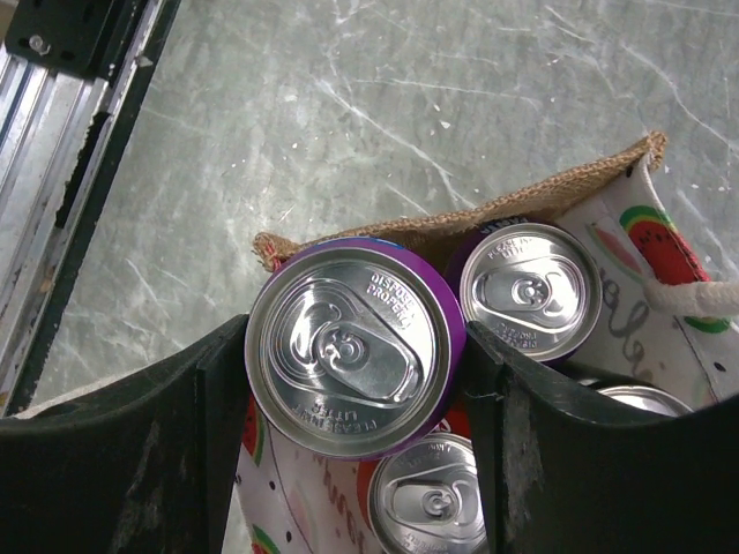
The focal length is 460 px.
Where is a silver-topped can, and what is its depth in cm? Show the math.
Pixel: (527, 282)
Edge pixels: (463, 244), (596, 322)
Apparent size = √((596 - 463)² + (322 - 244)²) = 154 px
Actual size ≈ 5.8 cm
Depth = focal length · actual size / apparent size = 460 · 5.8 / 154 = 17.3 cm
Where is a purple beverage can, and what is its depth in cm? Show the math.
Pixel: (355, 341)
Edge pixels: (321, 454), (383, 241)
Apparent size = √((383 - 321)² + (454 - 241)²) = 222 px
Actual size ≈ 5.8 cm
Depth = focal length · actual size / apparent size = 460 · 5.8 / 222 = 12.0 cm
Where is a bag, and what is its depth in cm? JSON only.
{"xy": [658, 335], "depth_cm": 18.1}
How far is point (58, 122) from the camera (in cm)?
32.4
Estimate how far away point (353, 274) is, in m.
0.12
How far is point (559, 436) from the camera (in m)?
0.07
